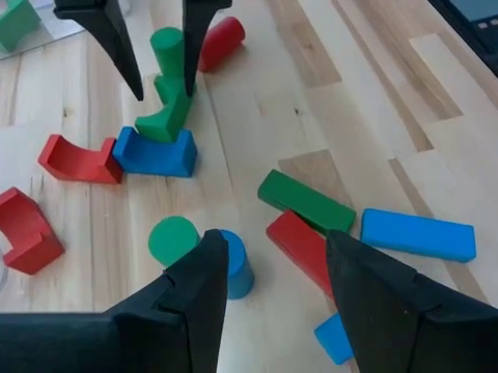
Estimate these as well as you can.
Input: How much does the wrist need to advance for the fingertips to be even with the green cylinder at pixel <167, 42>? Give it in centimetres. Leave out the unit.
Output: 21.8
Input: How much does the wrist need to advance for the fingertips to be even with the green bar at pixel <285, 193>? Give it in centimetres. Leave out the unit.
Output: 14.9
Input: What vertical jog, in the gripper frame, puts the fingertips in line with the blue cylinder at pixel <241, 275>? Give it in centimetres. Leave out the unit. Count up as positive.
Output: -5.9
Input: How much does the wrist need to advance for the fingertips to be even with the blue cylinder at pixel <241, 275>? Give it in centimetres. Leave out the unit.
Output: 7.2
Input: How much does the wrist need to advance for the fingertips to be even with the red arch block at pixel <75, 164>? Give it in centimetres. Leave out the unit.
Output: 18.6
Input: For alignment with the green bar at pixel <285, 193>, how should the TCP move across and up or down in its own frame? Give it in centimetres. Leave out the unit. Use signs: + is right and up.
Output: 2.0, -3.6
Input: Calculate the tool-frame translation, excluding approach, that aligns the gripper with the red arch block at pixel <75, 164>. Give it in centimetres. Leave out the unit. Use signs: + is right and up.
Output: -16.1, -2.3
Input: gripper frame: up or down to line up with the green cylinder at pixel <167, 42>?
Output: up
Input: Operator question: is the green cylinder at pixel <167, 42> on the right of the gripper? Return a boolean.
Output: False
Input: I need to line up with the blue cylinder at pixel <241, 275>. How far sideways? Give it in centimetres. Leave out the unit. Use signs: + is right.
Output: -1.3
